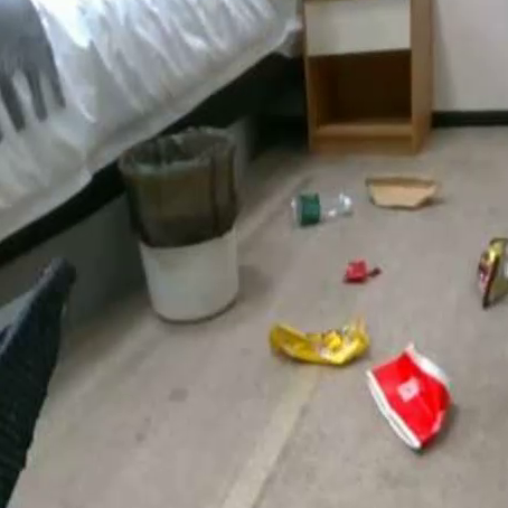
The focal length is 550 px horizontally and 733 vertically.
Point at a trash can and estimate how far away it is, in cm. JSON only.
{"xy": [180, 176], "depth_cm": 103.4}
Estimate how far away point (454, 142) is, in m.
1.920
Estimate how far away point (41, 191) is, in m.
0.999
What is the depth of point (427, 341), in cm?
99.9
